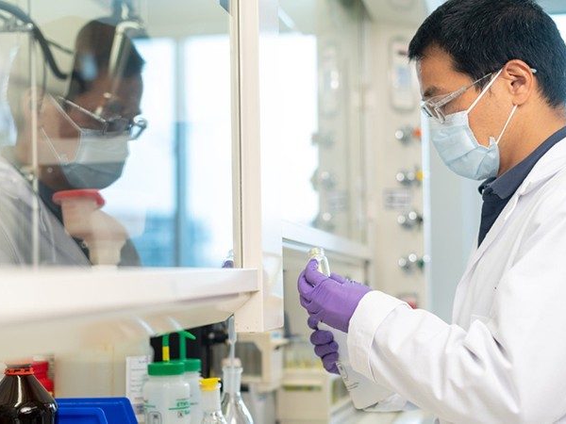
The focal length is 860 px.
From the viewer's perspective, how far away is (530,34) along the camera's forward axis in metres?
1.50

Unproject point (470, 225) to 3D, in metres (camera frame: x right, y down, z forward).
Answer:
(0.76, 0.06, 3.49)

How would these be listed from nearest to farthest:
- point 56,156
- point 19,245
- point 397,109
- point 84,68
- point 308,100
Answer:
1. point 19,245
2. point 56,156
3. point 84,68
4. point 308,100
5. point 397,109

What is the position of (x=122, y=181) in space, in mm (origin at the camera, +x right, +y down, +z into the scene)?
(-232, -44, 1231)

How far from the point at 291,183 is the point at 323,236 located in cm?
27

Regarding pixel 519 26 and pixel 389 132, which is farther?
pixel 389 132

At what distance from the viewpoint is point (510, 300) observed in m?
1.23

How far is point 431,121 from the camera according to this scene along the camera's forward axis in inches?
65.7

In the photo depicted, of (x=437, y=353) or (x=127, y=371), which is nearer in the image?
(x=437, y=353)

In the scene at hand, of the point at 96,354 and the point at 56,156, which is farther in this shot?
the point at 96,354

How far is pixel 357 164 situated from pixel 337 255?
1.82 ft

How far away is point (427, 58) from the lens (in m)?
1.58

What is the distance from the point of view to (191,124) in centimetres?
152

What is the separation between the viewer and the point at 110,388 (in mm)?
1674

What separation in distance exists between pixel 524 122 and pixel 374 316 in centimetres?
48

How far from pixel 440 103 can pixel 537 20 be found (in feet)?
0.72

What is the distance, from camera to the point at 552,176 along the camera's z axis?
4.76ft

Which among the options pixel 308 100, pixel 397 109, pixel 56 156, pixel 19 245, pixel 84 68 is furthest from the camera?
pixel 397 109

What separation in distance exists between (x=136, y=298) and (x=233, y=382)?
41.4 inches

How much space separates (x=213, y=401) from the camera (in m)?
1.50

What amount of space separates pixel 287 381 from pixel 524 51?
156 cm

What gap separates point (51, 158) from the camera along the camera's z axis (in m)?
1.23

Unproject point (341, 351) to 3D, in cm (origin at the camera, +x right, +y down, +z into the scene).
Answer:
(11, 26, 161)
